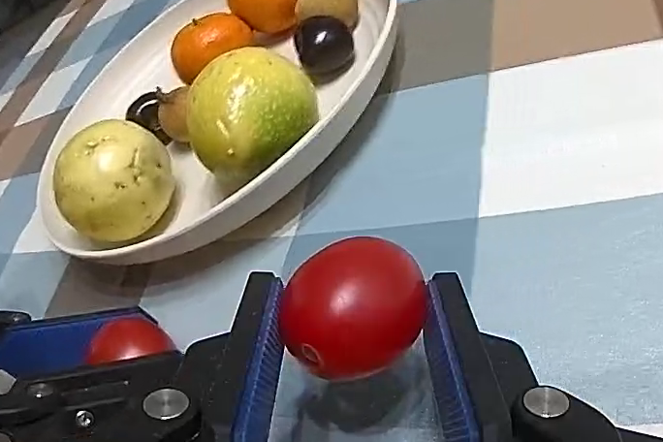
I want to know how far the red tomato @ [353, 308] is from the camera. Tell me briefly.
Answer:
10.9 cm from the camera.
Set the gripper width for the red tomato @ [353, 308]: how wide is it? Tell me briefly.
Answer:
The red tomato @ [353, 308]: about 3.1 cm.
